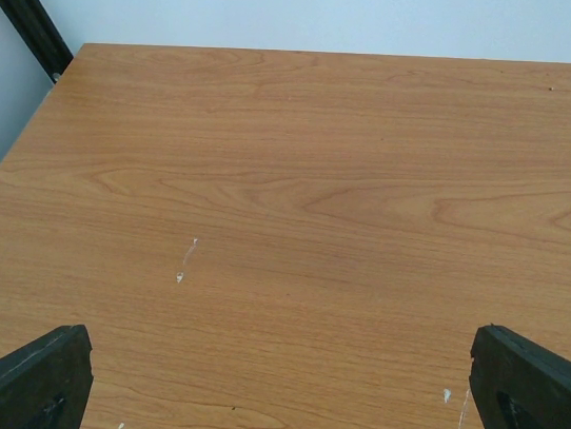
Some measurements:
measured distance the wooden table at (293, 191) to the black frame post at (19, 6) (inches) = 14.9
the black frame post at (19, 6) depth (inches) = 17.5
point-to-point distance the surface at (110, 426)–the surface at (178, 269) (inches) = 4.5
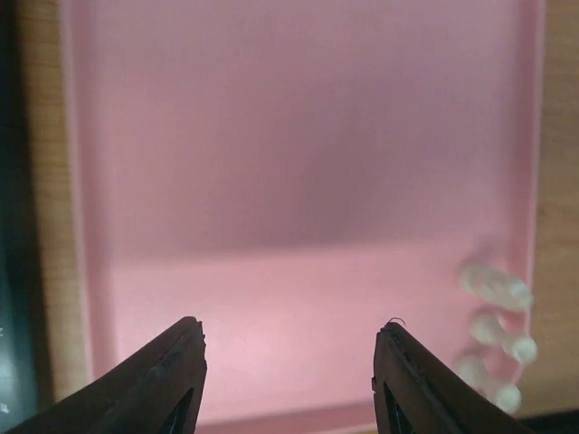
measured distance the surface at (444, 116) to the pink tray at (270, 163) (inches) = 3.8
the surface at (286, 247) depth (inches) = 6.8
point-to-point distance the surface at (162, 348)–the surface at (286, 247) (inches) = 4.2
